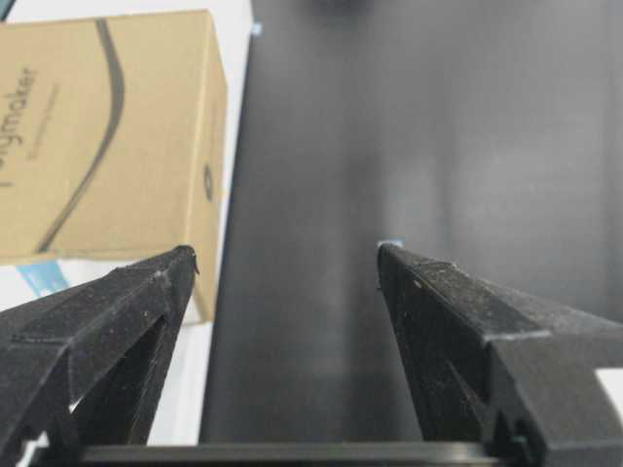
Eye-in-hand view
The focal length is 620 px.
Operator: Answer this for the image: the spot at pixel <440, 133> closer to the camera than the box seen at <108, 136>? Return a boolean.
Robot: false
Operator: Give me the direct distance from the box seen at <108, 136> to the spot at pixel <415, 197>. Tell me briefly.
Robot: Somewhere around 25.8 cm.
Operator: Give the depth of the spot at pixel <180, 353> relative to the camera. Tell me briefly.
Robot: Around 42.3 cm.
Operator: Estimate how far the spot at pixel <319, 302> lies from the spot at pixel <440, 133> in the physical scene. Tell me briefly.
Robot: They're about 18.9 cm apart.
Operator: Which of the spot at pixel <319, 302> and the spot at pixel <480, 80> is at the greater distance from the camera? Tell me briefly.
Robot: The more distant is the spot at pixel <480, 80>.
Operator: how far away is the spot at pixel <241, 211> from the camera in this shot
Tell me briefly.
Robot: The camera is 54.4 cm from the spot at pixel <241, 211>.
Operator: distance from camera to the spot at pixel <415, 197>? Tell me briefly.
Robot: The camera is 52.1 cm from the spot at pixel <415, 197>.
